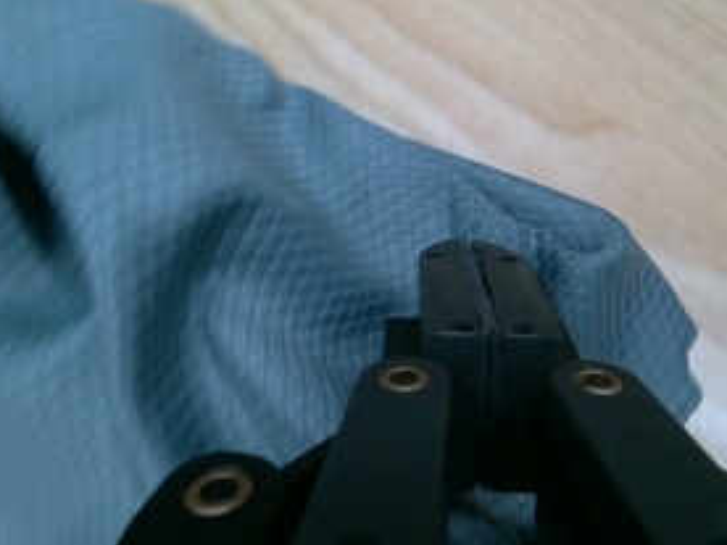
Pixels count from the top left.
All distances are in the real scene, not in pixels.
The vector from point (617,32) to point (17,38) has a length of 5.4 inches.
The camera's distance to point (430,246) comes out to 4.1 inches.
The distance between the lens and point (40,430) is 3.7 inches.
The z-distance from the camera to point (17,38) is 5.0 inches.
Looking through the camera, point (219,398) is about 3.8 inches away.
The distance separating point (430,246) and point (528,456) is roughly 1.6 inches.
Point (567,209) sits 4.1 inches from the camera.
